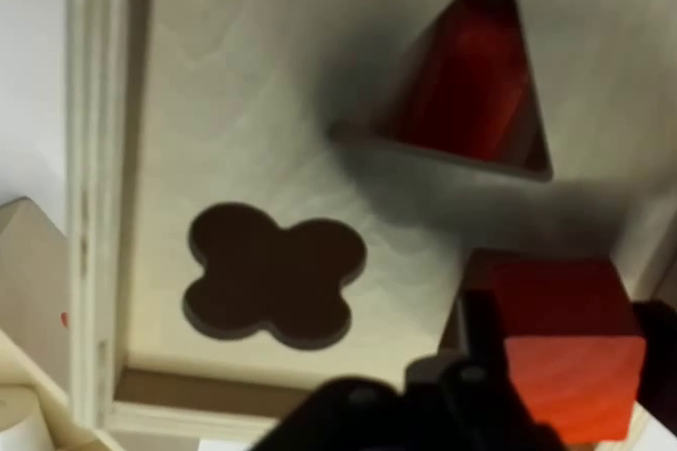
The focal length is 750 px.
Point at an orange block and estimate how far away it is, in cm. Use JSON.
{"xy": [572, 338], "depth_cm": 15.1}
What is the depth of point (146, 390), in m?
0.170
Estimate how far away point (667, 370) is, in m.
0.147
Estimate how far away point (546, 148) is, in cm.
15.5
